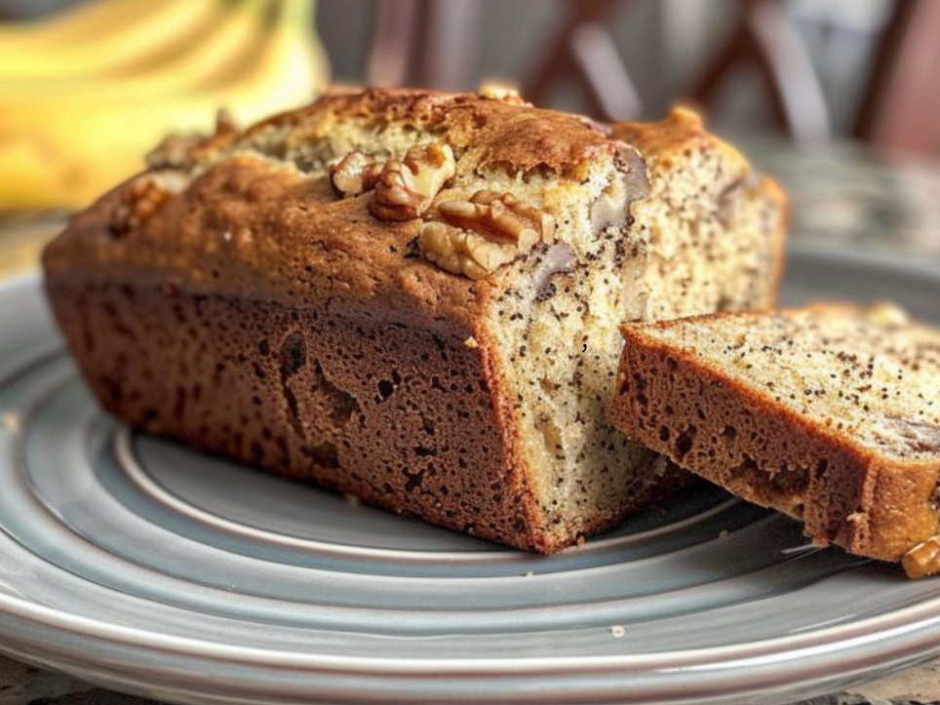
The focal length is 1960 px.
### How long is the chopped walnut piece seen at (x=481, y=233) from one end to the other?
The true length of the chopped walnut piece seen at (x=481, y=233), not its pixel size, is 0.026 meters.

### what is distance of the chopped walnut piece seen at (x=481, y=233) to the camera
The range from the camera to the chopped walnut piece seen at (x=481, y=233) is 0.380 meters.

